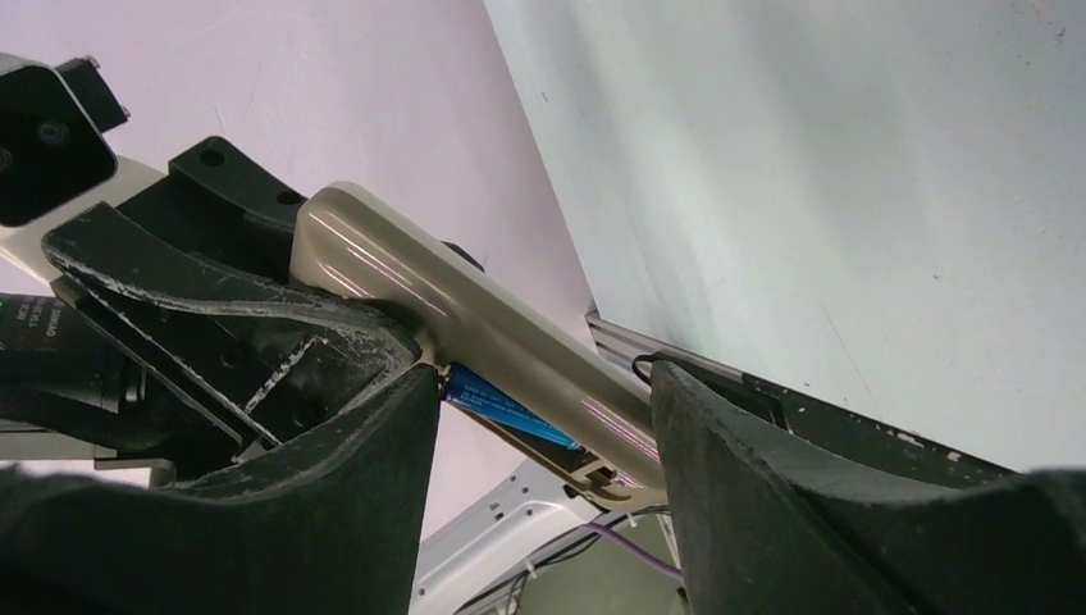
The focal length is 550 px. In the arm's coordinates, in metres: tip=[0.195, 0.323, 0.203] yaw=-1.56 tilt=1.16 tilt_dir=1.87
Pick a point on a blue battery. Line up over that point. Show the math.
Blue battery: pixel (473, 393)
Going straight down, the gripper lands at: (545, 373)
Gap right in the image ≈ -0.004 m
Gap up in the image ≈ -0.003 m
Image right, in the arm's axes = (cos(yaw), sin(yaw)) = (cos(-1.56), sin(-1.56)) = (0.011, -1.000)
Image up, in the arm's axes = (-sin(yaw), cos(yaw)) = (1.000, 0.011)
Move = gap right × image right + gap up × image up = -0.004 × (0.011, -1.000) + (-0.003) × (1.000, 0.011) = (-0.003, 0.004) m
Target = tip + move = (0.195, 0.323) + (-0.003, 0.004) = (0.192, 0.327) m
Distance to move = √((-0.003)² + 0.004²) = 0.005 m
Lined up to begin with (within 0.02 m)? 0.005 < 0.02, so yes
